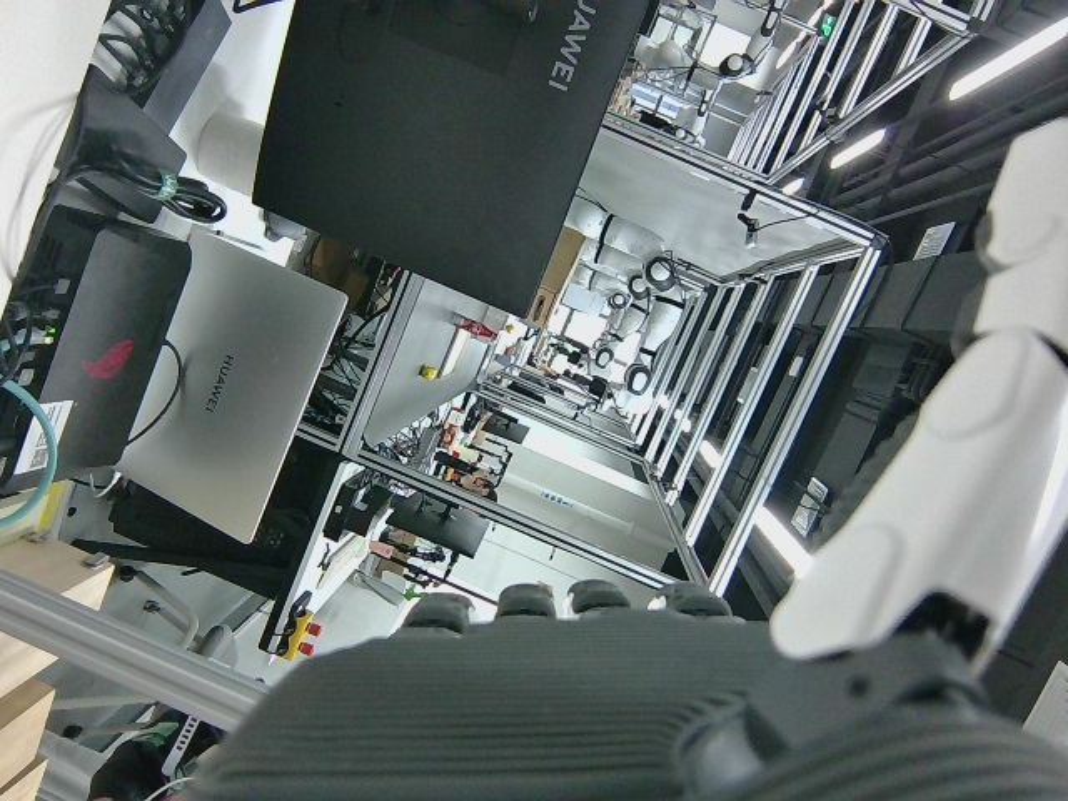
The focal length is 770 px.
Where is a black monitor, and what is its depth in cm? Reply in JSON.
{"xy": [431, 132], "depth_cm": 72.3}
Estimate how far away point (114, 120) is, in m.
0.610
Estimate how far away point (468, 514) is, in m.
2.535
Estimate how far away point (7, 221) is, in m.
0.545
